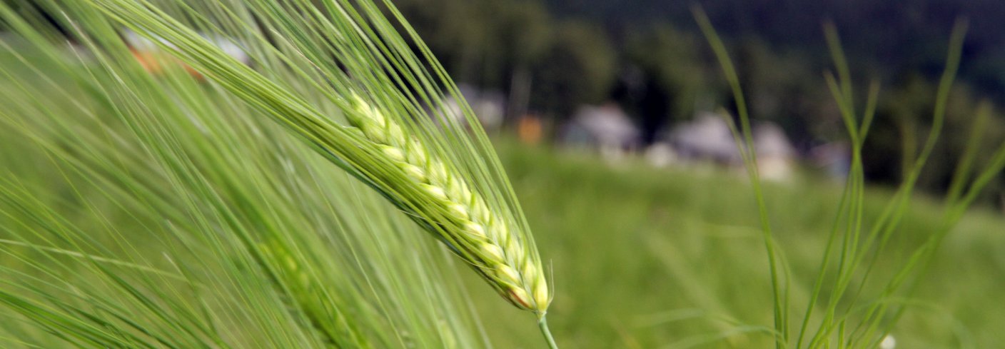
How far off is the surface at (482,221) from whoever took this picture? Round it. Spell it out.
twenty-five centimetres
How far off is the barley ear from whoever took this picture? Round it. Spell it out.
twenty-five centimetres
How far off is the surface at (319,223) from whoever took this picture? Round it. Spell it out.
twenty-nine centimetres
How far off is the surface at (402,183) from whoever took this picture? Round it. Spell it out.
twenty-four centimetres
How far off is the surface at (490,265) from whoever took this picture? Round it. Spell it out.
twenty-five centimetres
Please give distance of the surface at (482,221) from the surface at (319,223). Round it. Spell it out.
six centimetres
